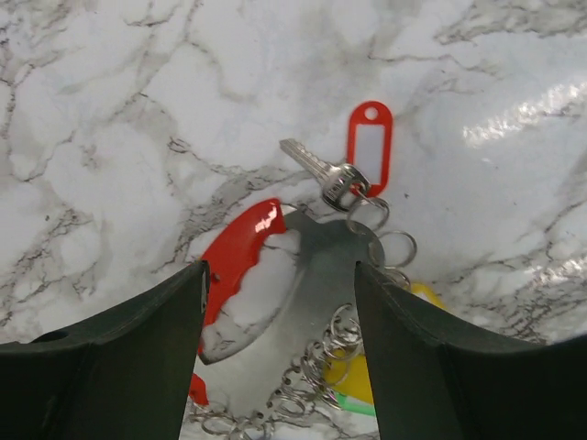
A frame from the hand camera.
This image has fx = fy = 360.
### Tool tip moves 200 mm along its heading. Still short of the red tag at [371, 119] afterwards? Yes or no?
No

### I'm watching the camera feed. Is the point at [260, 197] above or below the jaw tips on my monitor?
Above

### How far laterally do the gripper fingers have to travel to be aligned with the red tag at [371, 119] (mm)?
Right 45 mm

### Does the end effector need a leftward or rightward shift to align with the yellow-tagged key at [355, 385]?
Right

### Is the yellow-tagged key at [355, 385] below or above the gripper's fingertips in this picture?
Below

